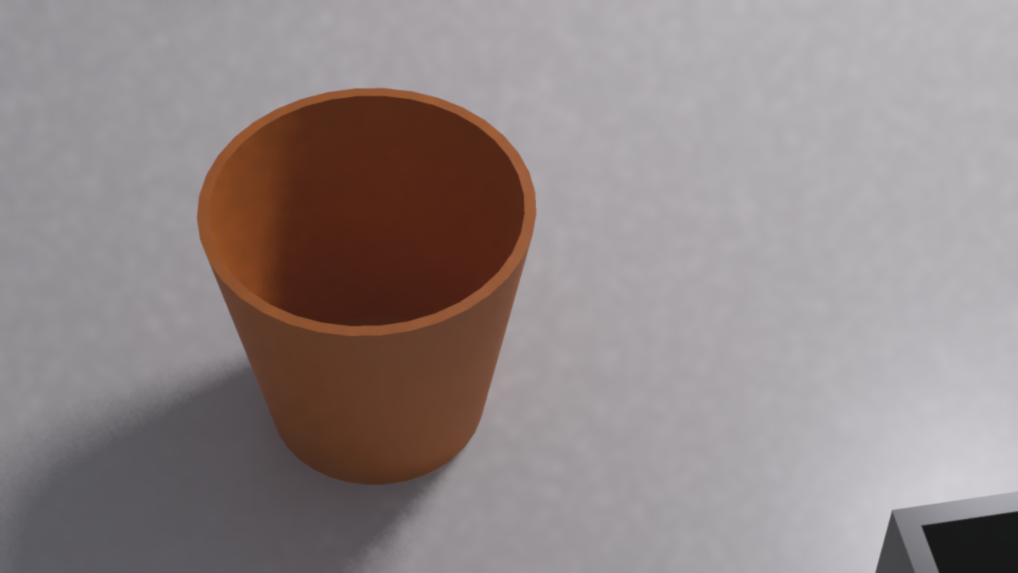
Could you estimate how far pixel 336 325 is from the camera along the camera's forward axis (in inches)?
19.70

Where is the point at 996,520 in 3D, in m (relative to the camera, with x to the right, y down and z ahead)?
(0.112, 0.054, 0.475)

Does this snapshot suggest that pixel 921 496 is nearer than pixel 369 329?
No

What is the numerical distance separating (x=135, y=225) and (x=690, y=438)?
0.18 metres

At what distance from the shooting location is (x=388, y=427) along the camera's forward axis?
1.770ft

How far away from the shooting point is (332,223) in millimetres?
577

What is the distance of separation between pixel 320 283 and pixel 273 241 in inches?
1.06

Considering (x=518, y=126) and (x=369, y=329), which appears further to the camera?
(x=518, y=126)

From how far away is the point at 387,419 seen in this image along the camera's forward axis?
0.54 meters

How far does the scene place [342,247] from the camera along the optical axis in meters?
0.58

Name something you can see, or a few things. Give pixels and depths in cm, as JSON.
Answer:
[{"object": "cup", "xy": [370, 254], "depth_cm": 58.7}]

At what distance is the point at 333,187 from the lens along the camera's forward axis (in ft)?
1.87

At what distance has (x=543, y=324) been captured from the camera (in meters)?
0.61

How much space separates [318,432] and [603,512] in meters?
0.08

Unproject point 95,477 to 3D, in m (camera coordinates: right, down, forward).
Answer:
(-0.114, 0.052, 0.567)

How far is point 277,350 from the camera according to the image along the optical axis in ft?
1.70

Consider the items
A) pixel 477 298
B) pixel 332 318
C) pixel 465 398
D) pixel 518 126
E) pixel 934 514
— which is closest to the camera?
pixel 934 514
